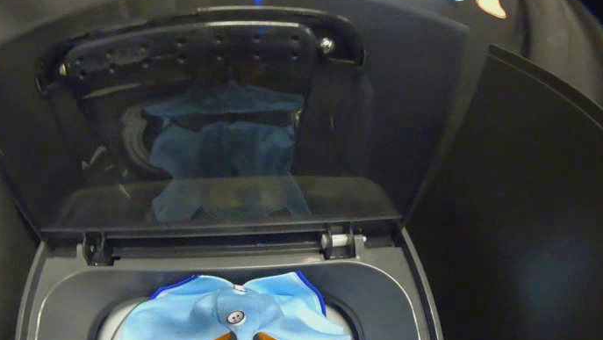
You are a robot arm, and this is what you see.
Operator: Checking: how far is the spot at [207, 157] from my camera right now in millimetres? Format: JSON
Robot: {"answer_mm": 214}
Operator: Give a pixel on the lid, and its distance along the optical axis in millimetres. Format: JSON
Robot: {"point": [33, 117], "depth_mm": 147}
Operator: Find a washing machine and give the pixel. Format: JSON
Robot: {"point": [394, 318]}
